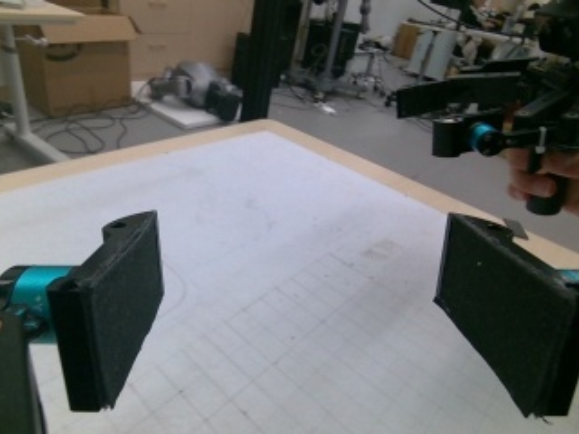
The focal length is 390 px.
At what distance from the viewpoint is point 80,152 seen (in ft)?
5.983

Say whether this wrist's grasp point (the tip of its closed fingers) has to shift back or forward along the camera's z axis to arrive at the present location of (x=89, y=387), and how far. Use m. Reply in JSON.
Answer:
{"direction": "back", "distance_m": 0.047}

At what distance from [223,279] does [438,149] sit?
0.190m

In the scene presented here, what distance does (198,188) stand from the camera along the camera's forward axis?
44.2 centimetres

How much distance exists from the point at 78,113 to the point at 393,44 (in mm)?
3325

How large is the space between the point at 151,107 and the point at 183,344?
238.3 centimetres

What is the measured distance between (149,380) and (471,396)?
214 mm

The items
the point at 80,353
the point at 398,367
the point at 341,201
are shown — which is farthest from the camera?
the point at 341,201

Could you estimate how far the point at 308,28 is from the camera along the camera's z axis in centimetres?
370.5

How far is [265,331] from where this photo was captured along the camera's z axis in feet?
0.937

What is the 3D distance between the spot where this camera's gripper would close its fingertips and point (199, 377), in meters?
0.171

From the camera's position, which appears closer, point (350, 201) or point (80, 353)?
point (80, 353)

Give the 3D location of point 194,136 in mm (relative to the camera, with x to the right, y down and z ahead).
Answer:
(-145, -122, 589)

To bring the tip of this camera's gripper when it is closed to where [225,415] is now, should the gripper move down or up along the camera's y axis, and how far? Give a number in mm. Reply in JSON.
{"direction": "down", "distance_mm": 109}

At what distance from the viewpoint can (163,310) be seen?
284 mm

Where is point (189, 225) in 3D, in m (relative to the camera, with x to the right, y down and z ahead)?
(-0.099, 0.008, 0.380)

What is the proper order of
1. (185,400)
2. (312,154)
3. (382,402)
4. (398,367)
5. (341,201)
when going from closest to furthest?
(185,400)
(382,402)
(398,367)
(341,201)
(312,154)

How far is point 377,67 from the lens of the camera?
4.202m

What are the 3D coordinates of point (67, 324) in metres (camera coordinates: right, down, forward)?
(-0.038, 0.018, 0.064)

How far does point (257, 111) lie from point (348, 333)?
4.324 ft

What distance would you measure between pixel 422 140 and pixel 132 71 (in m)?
2.133

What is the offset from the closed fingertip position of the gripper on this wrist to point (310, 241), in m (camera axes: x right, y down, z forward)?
(0.018, 0.017, 0.282)

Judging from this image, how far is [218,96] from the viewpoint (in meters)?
2.398

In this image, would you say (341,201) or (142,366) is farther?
(341,201)

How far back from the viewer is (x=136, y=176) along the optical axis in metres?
0.440

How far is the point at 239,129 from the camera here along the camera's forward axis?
2.096 feet

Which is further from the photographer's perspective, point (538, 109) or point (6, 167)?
point (6, 167)
